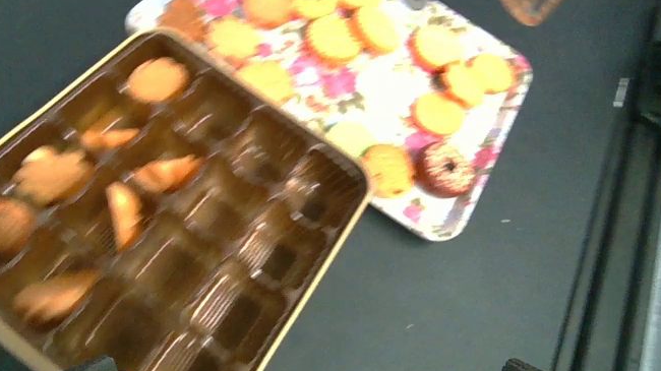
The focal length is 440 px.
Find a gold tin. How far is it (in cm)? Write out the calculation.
Pixel: (189, 307)
Endpoints: (10, 131), (285, 332)
Apparent size = √((285 − 10)² + (332 − 131)²) = 341 px
Real size ≈ 17.9 cm
Distance = focal length × real size ÷ apparent size = 440 × 17.9 ÷ 341 = 23.1 cm
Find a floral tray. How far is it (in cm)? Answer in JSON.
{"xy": [342, 94], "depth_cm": 35.8}
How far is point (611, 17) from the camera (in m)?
0.494
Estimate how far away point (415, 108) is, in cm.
36.3
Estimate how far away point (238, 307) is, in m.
0.265
